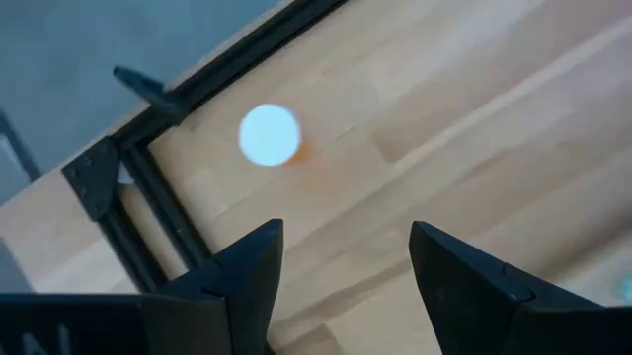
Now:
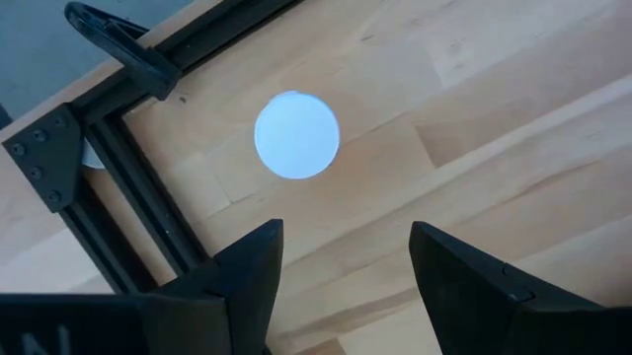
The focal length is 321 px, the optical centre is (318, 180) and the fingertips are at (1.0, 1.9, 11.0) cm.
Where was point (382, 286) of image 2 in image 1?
[361, 268]
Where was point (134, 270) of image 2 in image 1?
[153, 271]
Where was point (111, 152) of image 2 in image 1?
[139, 170]
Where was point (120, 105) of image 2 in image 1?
[147, 134]
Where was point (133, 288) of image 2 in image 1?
[154, 287]
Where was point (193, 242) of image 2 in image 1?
[201, 243]
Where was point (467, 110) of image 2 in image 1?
[408, 117]
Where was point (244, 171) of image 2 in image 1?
[240, 179]
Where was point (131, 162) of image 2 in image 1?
[154, 178]
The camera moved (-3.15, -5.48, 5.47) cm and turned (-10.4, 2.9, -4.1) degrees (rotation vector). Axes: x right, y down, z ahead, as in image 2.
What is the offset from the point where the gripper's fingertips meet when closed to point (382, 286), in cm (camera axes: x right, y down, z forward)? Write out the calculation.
In image 1: (361, 268)
Lens distortion: small
Corrected for the turn = (361, 268) rotated by (10.4, -2.9, 4.1) degrees = (339, 210)
Parallax in y = 210 - 286 = -76 px
Pixels from centre = 210 - 180 = 30 px
Depth = (focal length × move down - pixels from centre × move ahead) / parallax = (321 × (-5.48) - 30 × 5.47) / (-76) = (-1759.08 - 164.1) / (-76) = -1923.18 / (-76) = 25.3 cm
Right of the camera = (x - centre x) × depth / focal length = (382 - 318) × 25.3 / 321 = 5.0 cm
Down from the camera = (y - centre y) × depth / focal length = (286 - 180) × 25.3 / 321 = 8.4 cm
Offset = (right, down, depth) - fingertips = (5.0, 8.4, 25.3) - (1.0, 1.9, 11.0) = (4.0, 6.5, 14.3) cm
If I closed now, would that point be between the fingertips? no
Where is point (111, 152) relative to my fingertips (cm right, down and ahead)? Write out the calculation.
In image 1: (139, 170)
Lens distortion: small
Corrected for the turn = (139, 170) rotated by (10.4, -2.9, 4.1) degrees = (115, 95)
Parallax in y = 95 - 152 = -57 px
Pixels from centre = 95 - 180 = -85 px
Depth = (focal length × move down - pixels from centre × move ahead) / parallax = (321 × (-5.48) - (-85) × 5.47) / (-57) = (-1759.08 - (-464.95)) / (-57) = -1294.13 / (-57) = 22.7 cm
Right of the camera ≈ -14.8 cm
Down from the camera ≈ -2.0 cm
Offset = (right, down, depth) - fingertips = (-14.8, -2.0, 22.7) - (1.0, 1.9, 11.0) = (-15.8, -3.9, 11.7) cm
If I closed now, would that point be between the fingertips? no
